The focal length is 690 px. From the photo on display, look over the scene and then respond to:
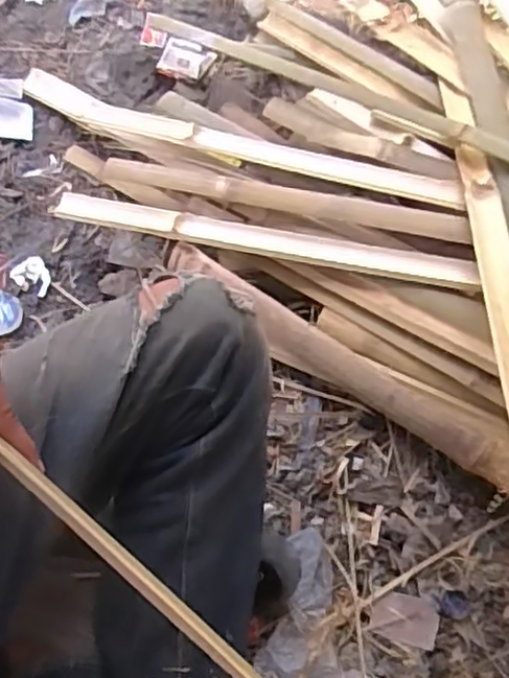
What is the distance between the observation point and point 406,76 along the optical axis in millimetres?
994

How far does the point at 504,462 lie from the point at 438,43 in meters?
0.588

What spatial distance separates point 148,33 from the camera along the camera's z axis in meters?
1.058

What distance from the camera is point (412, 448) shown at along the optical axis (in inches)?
31.54

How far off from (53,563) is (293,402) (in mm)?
330

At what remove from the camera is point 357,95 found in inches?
35.88

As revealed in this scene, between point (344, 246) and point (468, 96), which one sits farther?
point (468, 96)

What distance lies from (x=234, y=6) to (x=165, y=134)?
325 mm

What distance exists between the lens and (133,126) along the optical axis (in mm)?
907

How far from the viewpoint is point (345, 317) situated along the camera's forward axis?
2.650ft

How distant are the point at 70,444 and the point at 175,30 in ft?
2.264

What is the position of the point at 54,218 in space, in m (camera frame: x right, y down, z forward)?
(-0.266, -0.158, 0.902)

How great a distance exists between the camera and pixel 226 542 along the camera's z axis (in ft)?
1.914

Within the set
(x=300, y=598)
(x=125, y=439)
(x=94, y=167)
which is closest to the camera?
(x=125, y=439)

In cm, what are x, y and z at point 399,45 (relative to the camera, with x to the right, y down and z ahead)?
(19.6, -40.5, 102.0)

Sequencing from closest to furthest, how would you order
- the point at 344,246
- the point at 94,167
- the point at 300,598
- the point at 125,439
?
the point at 125,439
the point at 300,598
the point at 344,246
the point at 94,167

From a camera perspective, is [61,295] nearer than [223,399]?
No

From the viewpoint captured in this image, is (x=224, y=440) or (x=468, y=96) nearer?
(x=224, y=440)

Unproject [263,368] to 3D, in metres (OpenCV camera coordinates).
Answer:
(0.006, 0.026, 0.595)

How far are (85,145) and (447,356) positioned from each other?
557 millimetres

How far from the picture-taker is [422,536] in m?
0.760

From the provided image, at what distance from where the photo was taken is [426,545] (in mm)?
756

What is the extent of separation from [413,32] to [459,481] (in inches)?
24.20
